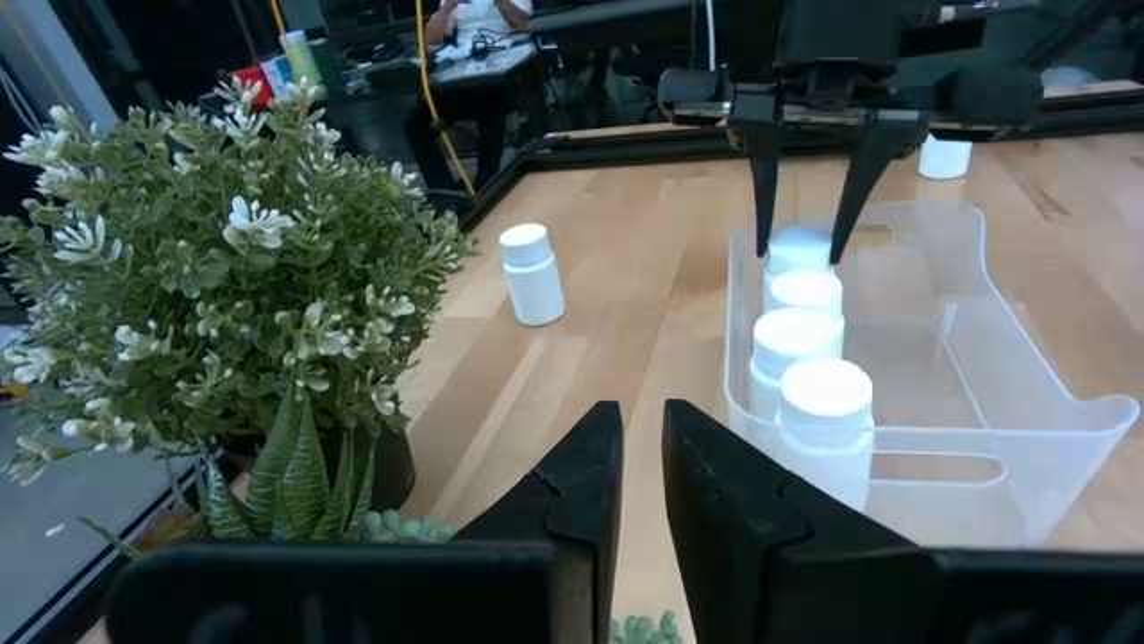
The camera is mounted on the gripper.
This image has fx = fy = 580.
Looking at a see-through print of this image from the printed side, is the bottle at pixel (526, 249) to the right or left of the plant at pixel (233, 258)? right
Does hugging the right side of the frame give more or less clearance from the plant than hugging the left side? more
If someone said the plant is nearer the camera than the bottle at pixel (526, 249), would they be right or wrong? right
